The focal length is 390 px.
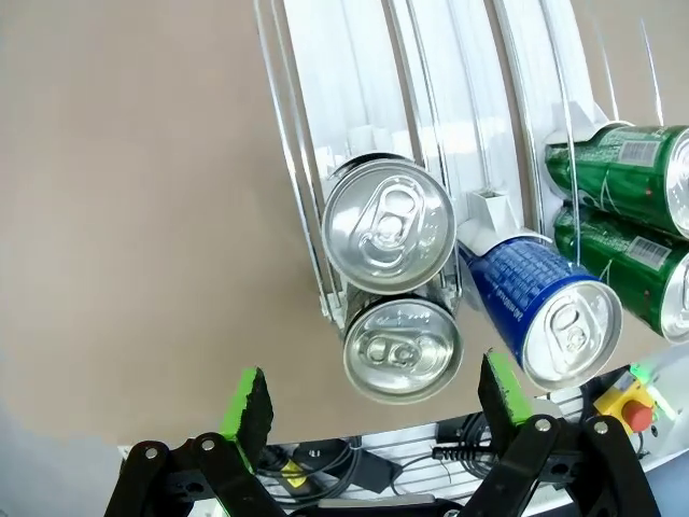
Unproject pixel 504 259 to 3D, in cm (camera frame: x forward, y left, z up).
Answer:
(18.6, -8.1, 0.2)

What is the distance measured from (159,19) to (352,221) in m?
0.236

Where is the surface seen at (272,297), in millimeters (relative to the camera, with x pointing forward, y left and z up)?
(293, 54, -26)

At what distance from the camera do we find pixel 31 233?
11.13 inches

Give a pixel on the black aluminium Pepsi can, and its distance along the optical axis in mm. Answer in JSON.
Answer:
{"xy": [404, 347], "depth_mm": 162}

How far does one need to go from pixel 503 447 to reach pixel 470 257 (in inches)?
5.28

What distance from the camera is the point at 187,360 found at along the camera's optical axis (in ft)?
1.026

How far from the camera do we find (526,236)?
0.653 feet

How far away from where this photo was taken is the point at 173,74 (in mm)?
245

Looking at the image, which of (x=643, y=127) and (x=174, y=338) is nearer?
(x=643, y=127)

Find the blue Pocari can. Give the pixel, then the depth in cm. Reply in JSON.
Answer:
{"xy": [544, 312], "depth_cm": 13.9}

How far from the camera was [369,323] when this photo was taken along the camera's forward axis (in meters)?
0.162

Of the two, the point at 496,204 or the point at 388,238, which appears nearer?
the point at 388,238

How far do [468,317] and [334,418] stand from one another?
146mm

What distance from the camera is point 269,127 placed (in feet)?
0.840

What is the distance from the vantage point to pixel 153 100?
25.0 centimetres

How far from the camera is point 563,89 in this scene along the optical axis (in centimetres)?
23.0

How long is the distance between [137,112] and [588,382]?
2.090ft

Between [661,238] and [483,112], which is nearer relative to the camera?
[661,238]
